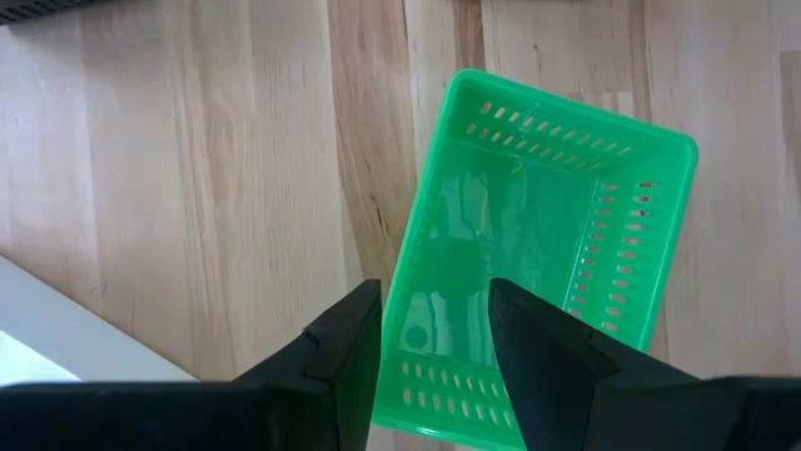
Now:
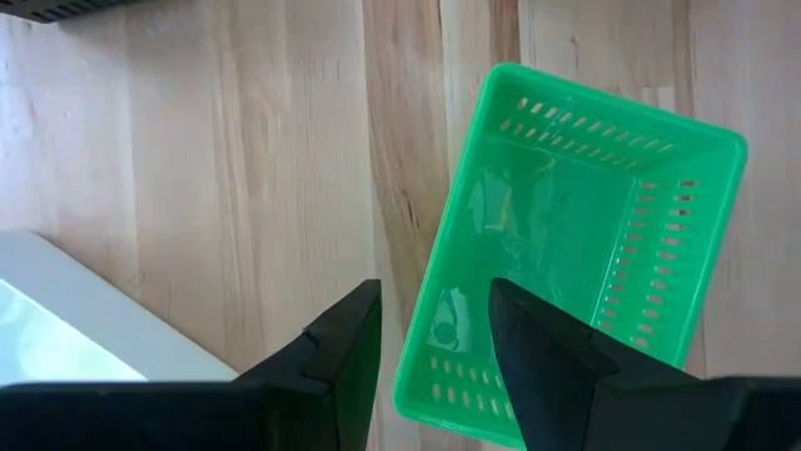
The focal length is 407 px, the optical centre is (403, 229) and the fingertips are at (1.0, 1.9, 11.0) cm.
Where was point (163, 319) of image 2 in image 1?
[126, 331]
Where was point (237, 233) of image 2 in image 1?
[202, 241]
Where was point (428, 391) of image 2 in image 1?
[399, 396]
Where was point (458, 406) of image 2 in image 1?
[429, 410]
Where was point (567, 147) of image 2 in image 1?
[532, 150]
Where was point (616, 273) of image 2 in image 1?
[581, 273]
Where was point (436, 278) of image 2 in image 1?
[405, 282]
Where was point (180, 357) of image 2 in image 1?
[144, 370]
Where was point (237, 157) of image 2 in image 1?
[201, 164]
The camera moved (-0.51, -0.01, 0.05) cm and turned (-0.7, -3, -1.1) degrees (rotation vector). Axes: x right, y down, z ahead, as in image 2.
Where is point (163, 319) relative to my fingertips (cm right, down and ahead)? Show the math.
Same point in image 1: (126, 331)
Lens distortion: small
With the camera's turn undone = (126, 331) rotated by (0.7, 3, 1.1) degrees = (155, 318)
Disparity in x = 155 − 163 = -8 px, too small to triangulate
Depth by eye ≈ 22.8 cm
Right of the camera ≈ -13.6 cm
Down from the camera ≈ 5.1 cm
Offset = (right, down, depth) − fingertips = (-13.6, 5.1, 22.8) − (1.0, 1.9, 11.0) = (-14.6, 3.2, 11.8) cm
Would closing now pinch that exact spot? no
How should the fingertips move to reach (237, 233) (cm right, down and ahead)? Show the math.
Same point in image 1: (202, 241)
Lens distortion: small
With the camera's turn undone = (202, 241) rotated by (0.7, 3, 1.1) degrees = (228, 232)
Disparity in x = 228 − 237 = -9 px, too small to triangulate
Depth by eye ≈ 22.7 cm
Right of the camera = (x − centre x) × depth ÷ focal length = (237 − 403) × 22.7 ÷ 407 = -9.3 cm
Down from the camera = (y − centre y) × depth ÷ focal length = (233 − 229) × 22.7 ÷ 407 = 0.2 cm
Offset = (right, down, depth) − fingertips = (-9.3, 0.2, 22.7) − (1.0, 1.9, 11.0) = (-10.3, -1.7, 11.7) cm
Would closing now pinch that exact spot? no
